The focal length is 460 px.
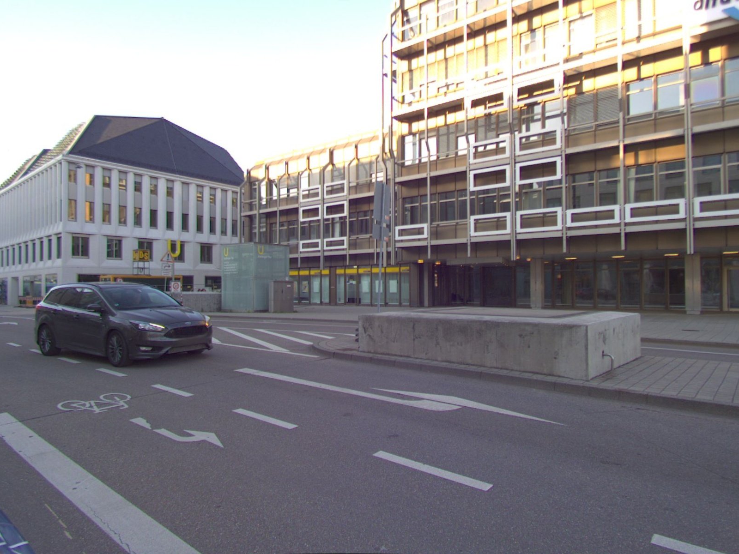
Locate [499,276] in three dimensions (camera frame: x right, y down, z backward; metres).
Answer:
(10.19, -0.01, -36.92)

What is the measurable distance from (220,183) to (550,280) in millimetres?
36516

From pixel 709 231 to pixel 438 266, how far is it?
16.8 meters

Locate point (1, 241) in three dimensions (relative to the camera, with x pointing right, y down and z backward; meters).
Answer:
(-43.93, -4.18, -52.87)

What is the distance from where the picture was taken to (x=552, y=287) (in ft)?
102

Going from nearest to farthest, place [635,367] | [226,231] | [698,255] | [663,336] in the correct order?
[635,367]
[663,336]
[698,255]
[226,231]

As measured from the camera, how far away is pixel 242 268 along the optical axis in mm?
27591

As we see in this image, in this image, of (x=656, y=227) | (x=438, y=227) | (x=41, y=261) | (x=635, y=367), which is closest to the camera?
(x=635, y=367)

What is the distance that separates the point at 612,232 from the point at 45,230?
154ft

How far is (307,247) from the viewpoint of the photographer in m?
38.0

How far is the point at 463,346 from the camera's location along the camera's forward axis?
714cm

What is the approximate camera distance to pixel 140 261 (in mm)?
38752

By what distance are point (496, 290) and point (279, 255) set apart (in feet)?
58.8

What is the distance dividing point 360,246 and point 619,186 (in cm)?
1713

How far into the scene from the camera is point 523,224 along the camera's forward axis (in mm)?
25478

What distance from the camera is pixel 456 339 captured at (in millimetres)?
7234

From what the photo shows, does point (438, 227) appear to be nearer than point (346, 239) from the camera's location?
Yes

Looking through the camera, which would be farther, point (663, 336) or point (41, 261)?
point (41, 261)

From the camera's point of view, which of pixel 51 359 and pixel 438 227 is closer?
pixel 51 359

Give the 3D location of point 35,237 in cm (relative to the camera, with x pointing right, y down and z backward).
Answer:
(-3329, -377, -4426)

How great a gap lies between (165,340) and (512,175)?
21135mm

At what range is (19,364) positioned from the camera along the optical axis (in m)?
8.31

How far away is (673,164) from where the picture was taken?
22681 mm
